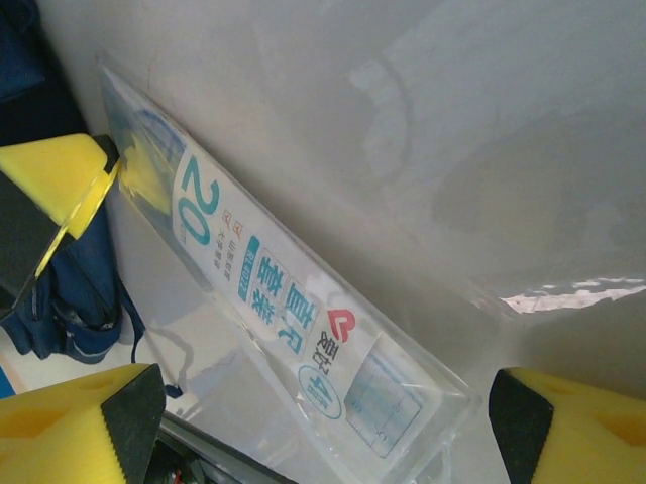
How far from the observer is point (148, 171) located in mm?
202

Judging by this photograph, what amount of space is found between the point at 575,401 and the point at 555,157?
0.04m

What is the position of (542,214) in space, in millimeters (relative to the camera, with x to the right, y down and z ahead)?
(43, -5, 76)

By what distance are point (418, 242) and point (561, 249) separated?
1.28 inches

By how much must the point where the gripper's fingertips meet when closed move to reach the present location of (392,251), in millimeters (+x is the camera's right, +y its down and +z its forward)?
(18, -31, 13)

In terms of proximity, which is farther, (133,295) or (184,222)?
(133,295)

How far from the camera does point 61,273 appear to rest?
0.32 m

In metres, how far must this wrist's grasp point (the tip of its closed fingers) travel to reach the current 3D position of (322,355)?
0.04

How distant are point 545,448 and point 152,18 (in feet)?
0.59

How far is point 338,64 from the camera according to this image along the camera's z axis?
96 mm

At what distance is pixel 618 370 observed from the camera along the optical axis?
7.7cm

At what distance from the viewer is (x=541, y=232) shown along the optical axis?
0.08m

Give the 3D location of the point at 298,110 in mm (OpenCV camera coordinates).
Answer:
(-6, -37, 112)

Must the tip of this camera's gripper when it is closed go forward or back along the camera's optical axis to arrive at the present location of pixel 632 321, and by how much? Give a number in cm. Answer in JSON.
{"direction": "back", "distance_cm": 2.2}

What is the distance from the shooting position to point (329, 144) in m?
0.11

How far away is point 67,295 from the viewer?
1.114 ft

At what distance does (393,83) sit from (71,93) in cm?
24.9

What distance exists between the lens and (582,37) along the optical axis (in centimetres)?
6.1

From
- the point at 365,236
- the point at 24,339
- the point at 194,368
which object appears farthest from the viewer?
the point at 24,339

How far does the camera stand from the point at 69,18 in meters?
0.21

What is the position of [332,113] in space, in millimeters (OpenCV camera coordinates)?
(3, -34, 104)

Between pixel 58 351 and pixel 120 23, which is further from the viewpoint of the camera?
pixel 58 351

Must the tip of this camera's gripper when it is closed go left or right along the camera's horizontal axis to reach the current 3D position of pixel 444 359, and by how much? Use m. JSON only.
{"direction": "right", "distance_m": 0.033}

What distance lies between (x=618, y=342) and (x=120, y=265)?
1.131 feet

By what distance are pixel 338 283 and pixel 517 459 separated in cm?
6.1

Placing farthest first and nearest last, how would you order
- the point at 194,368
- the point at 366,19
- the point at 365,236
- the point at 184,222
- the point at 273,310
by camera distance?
the point at 194,368 → the point at 184,222 → the point at 273,310 → the point at 365,236 → the point at 366,19

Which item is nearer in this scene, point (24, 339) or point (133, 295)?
point (133, 295)
